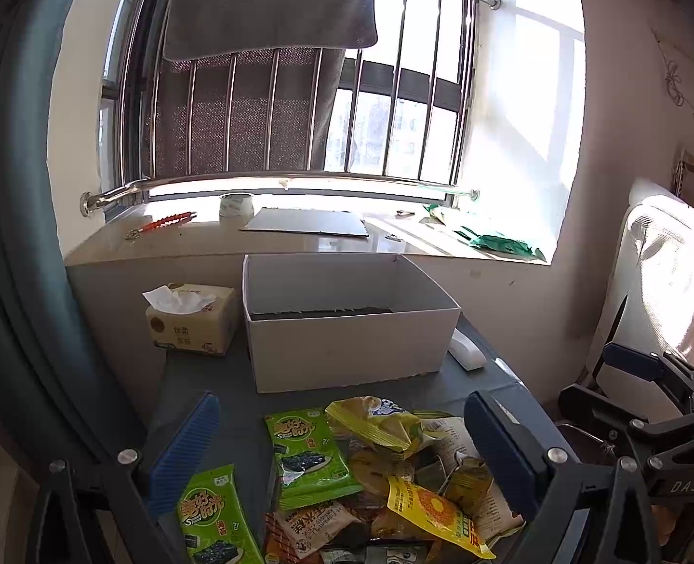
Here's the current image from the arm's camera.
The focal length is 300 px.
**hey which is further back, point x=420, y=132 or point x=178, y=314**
point x=420, y=132

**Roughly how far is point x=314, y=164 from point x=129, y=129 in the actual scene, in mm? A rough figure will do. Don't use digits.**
six hundred seventy-three millimetres

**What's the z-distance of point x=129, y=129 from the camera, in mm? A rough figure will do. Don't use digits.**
seven hundred two millimetres

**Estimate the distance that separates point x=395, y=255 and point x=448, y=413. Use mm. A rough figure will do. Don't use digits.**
three hundred sixteen millimetres

